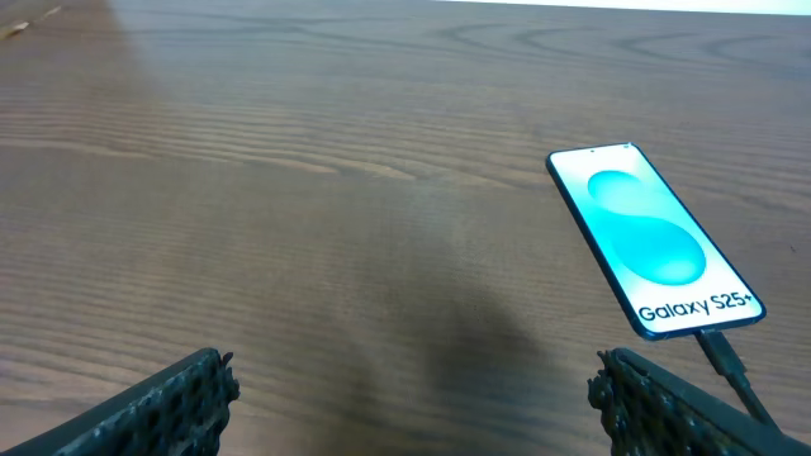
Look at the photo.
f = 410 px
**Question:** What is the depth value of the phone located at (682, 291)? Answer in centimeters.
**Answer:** 23.9 centimeters

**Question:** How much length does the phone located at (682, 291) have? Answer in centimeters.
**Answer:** 15.6 centimeters

